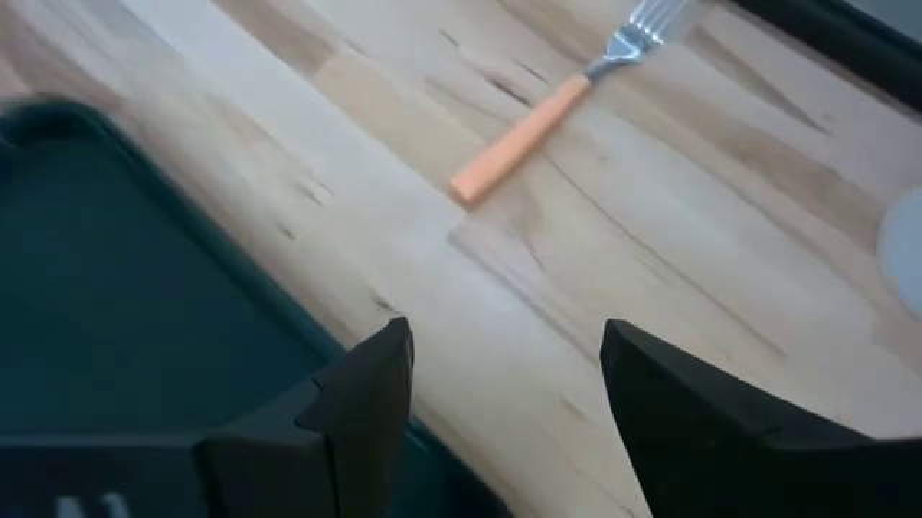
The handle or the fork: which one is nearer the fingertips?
the handle
